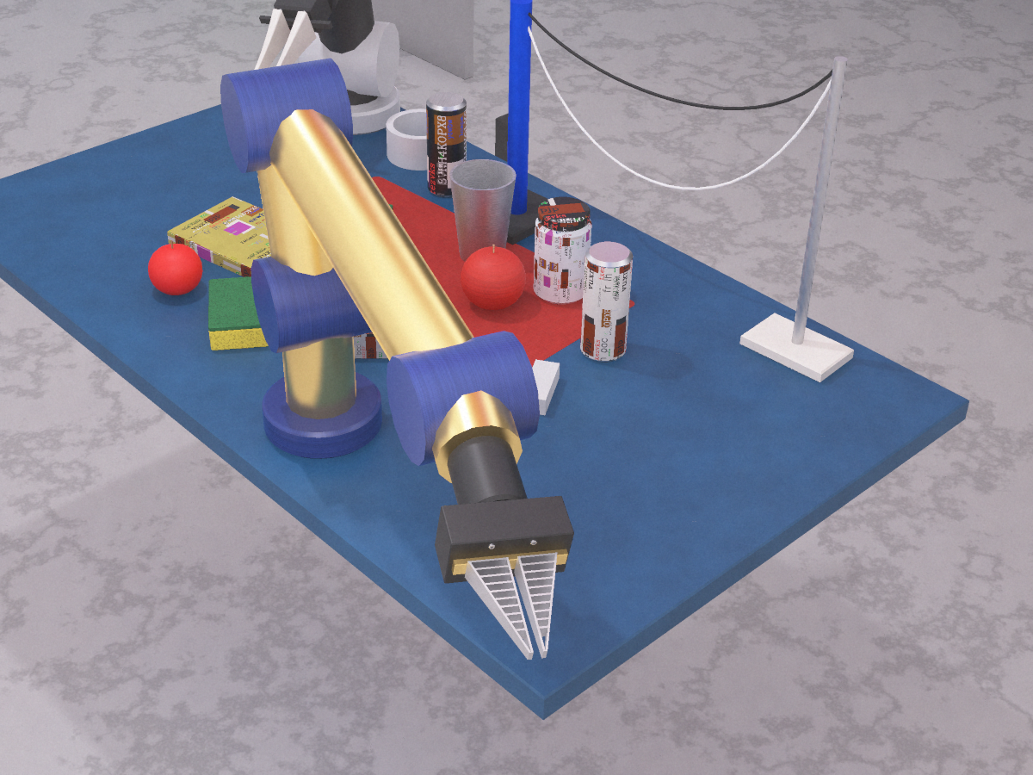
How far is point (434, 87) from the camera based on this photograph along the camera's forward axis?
402.7cm

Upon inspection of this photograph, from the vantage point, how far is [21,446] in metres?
2.753

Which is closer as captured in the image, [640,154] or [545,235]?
[545,235]

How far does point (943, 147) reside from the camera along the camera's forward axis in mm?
3798

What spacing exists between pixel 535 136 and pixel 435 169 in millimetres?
1817

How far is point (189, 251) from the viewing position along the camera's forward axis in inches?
71.67

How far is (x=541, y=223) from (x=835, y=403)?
40.0cm

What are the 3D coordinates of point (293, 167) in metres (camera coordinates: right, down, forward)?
(-0.209, -0.205, 1.415)

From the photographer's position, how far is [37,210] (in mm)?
2002

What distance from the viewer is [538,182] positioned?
2093 mm

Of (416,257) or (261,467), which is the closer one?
(416,257)

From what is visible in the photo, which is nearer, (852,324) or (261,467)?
(261,467)

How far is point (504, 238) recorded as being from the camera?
74.85 inches

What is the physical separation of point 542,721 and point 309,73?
115.0cm

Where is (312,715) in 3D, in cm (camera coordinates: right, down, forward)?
(-30.3, 48.6, 224.8)

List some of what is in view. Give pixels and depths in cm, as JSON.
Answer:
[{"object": "jar", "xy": [561, 249], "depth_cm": 178.8}, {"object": "can", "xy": [444, 139], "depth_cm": 199.6}]

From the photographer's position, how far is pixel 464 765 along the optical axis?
2176mm

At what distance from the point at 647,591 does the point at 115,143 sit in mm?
1142
